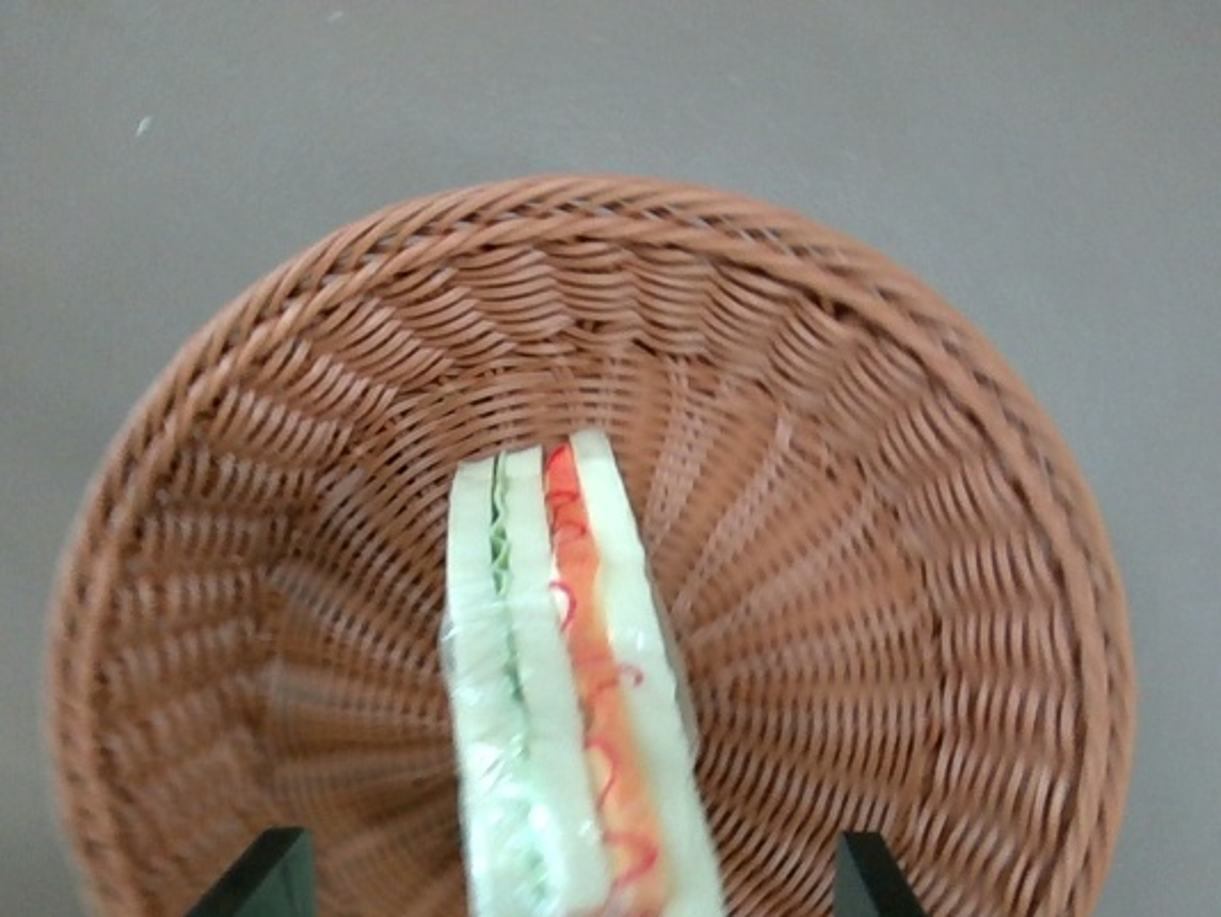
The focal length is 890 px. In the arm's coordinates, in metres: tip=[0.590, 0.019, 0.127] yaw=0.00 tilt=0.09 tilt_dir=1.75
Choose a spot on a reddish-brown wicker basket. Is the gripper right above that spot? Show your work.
Reddish-brown wicker basket: pixel (895, 572)
Where the gripper would land: (586, 819)
Gap right in the image ≈ 0.089 m
Gap up in the image ≈ 0.039 m
Image right, in the arm's axes = (cos(yaw), sin(yaw)) = (cos(0.00), sin(0.00)) = (1.000, 0.000)
Image up, in the arm's axes = (-sin(yaw), cos(yaw)) = (0.000, 1.000)
Move = gap right * image right + gap up * image up = 0.089 * (1.000, 0.000) + 0.039 * (0.000, 1.000) = (0.089, 0.039) m
Goal = tip + move = (0.590, 0.019) + (0.089, 0.039) = (0.679, 0.058) m
Length of the move = sqrt(0.089^2 + 0.039^2) = 0.097 m
Lined up (within 0.02 m)? 0.097 >= 0.02, so no
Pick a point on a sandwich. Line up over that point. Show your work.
Sandwich: pixel (575, 732)
Where the gripper would land: (586, 819)
Gap right in the image ≈ -0.003 m
Gap up in the image ≈ 0.014 m
Image right, in the arm's axes = (cos(yaw), sin(yaw)) = (cos(0.00), sin(0.00)) = (1.000, 0.000)
Image up, in the arm's axes = (-sin(yaw), cos(yaw)) = (0.000, 1.000)
Move = gap right * image right + gap up * image up = -0.003 * (1.000, 0.000) + 0.014 * (0.000, 1.000) = (-0.003, 0.014) m
Goal = tip + move = (0.590, 0.019) + (-0.003, 0.014) = (0.587, 0.033) m
Length of the move = sqrt((-0.003)^2 + 0.014^2) = 0.014 m
Lined up already (within 0.02 m)? 0.014 < 0.02, so yes
